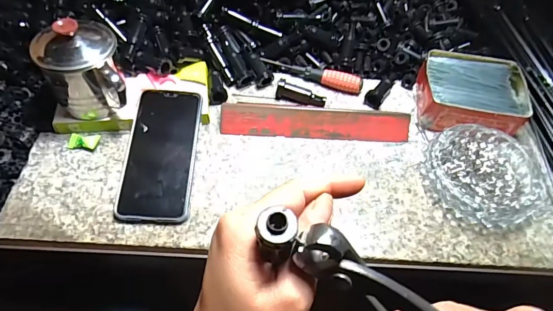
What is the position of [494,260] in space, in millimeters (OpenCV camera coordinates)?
(227, 109, 392)

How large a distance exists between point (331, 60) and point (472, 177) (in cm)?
24.4

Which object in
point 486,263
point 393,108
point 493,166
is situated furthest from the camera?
point 393,108

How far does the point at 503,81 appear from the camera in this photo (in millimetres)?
499

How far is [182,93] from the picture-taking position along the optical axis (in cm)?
45.3

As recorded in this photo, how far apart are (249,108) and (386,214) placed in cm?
20.1

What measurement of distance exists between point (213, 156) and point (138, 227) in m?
0.115

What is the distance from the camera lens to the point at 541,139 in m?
0.472

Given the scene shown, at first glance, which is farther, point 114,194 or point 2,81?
point 2,81

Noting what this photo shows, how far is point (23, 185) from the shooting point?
0.412 metres

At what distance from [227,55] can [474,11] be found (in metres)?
0.372

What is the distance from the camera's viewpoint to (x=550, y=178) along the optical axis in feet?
1.469

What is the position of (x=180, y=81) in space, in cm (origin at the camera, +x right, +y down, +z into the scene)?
(-12.1, -9.4, 47.9)

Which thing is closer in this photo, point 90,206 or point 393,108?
point 90,206

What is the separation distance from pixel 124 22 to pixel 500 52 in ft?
1.695

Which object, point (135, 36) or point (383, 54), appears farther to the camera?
point (383, 54)

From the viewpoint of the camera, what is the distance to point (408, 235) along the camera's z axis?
1.319 feet

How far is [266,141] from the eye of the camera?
463 millimetres

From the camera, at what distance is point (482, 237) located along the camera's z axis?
0.407 m

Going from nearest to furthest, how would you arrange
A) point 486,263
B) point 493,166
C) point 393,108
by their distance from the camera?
point 486,263 → point 493,166 → point 393,108

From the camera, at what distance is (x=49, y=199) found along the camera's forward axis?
1.327 feet

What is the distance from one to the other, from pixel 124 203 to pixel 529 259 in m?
0.426

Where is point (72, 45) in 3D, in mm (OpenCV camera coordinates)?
(-216, -116, 399)
